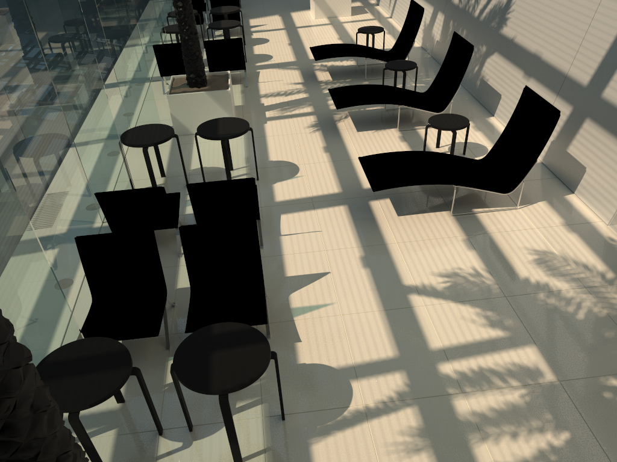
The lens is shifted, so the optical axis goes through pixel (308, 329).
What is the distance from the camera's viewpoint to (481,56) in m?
9.11

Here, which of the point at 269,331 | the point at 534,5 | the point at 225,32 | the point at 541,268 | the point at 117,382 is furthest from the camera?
the point at 225,32

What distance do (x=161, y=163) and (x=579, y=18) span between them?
579 cm

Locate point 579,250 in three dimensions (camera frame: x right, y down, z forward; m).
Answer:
(2.95, -0.85, 5.70)

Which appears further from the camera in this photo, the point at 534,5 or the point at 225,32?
the point at 225,32

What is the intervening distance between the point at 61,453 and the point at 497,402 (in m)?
3.56

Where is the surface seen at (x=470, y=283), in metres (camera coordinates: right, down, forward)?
(1.65, -0.47, 5.37)

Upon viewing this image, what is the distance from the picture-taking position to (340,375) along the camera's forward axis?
178 inches

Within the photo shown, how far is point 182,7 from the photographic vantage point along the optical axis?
7.78m

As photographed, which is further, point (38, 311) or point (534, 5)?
point (534, 5)

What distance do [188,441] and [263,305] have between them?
1392 millimetres

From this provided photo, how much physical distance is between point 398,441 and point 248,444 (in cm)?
114

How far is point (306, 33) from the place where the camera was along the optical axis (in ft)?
43.0

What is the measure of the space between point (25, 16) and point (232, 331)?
384cm

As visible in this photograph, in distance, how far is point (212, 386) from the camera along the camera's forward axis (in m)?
3.45

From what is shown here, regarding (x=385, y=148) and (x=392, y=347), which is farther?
(x=385, y=148)

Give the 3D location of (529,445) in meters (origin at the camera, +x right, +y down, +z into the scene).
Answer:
(1.64, 0.87, 3.90)

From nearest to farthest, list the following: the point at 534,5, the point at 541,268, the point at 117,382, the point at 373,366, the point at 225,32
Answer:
the point at 117,382 < the point at 373,366 < the point at 541,268 < the point at 534,5 < the point at 225,32

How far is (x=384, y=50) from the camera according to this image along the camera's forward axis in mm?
10759

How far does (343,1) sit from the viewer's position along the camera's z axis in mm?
14018

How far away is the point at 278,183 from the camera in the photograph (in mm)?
7208

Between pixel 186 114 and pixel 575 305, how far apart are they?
648 cm

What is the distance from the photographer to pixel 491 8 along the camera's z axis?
8.85 metres
